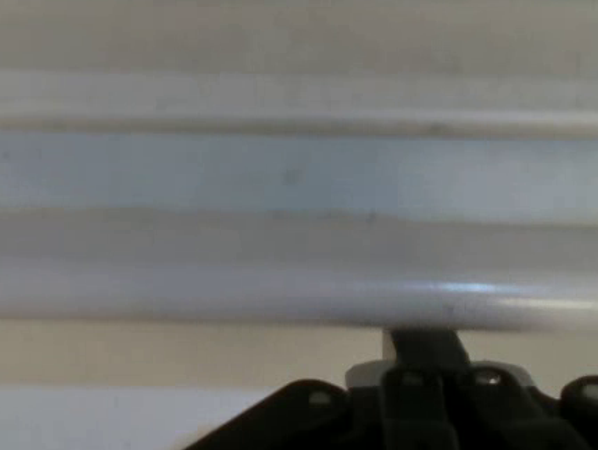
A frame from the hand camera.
**From this vantage point, how far off is the spot at pixel (88, 121)?**
approximately 0.134 m

**From this vantage point, how far off is the spot at pixel (285, 166)?**
approximately 0.297 m

**From this vantage point, how far off is the spot at pixel (348, 199)?**
approximately 0.295 m

**From this vantage point, how far off is the spot at pixel (461, 247)?**
approximately 0.167 m

**From this vantage point, how far off is the spot at pixel (292, 428)?**
approximately 0.124 m

**From this vantage point, how far off is the spot at pixel (511, 385)?**
approximately 0.138 m

**Find the distance between the spot at pixel (505, 429) and the camera.**
approximately 0.118 m

**What is the distance between the spot at pixel (292, 428) and the spot at pixel (511, 385), measured point to point?**
approximately 0.038 m

